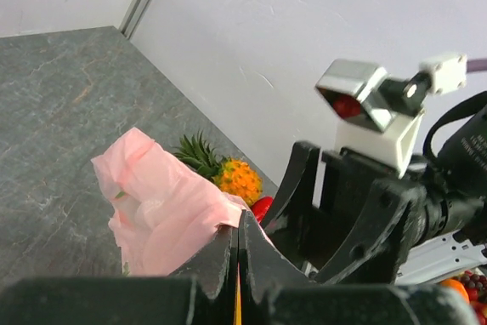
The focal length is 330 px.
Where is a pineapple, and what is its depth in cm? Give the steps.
Location: (237, 178)
Edges: (180, 142), (260, 193)
Span in pixels = √((260 - 180)² + (193 - 142)²) = 95 px
Physical span ≈ 17.9 cm
Distance from the camera = focal length · physical span / span in pixels = 330 · 17.9 / 95 = 62.2 cm
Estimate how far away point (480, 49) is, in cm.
62.9
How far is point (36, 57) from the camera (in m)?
0.612
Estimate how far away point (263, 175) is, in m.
0.876
